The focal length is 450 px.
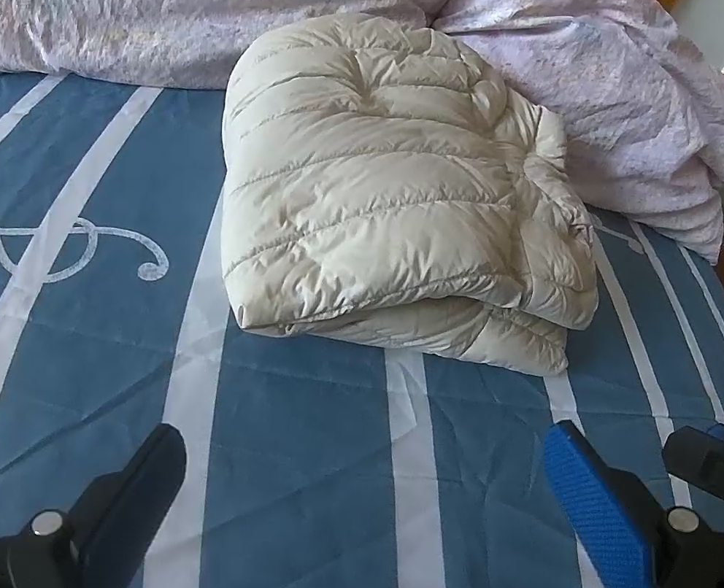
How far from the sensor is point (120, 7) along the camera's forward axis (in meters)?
0.353

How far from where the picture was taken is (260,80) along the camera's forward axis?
0.989ft

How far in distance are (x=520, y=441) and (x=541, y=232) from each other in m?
0.140

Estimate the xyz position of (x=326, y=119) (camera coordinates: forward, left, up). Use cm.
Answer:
(27.8, 2.3, 11.4)

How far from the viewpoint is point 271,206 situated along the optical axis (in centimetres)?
25.5

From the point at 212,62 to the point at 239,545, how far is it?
16.77 inches

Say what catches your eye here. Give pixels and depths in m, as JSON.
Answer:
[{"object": "bed", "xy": [295, 487], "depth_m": 0.217}, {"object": "jacket", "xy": [405, 217], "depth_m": 0.248}]

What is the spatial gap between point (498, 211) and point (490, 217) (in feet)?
0.037

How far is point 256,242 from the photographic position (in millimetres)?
247

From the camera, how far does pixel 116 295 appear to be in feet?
0.832

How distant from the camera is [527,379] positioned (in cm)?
31.0

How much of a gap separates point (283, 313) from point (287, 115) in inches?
5.25

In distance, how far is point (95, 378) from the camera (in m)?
0.218

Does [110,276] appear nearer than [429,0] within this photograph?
Yes

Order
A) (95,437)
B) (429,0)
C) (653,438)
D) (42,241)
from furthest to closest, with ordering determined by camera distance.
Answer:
1. (429,0)
2. (653,438)
3. (42,241)
4. (95,437)

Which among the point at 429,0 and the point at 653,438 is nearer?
the point at 653,438

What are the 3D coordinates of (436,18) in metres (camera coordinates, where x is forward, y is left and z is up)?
(0.467, -0.089, 0.333)

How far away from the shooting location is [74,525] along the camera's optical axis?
0.063 metres
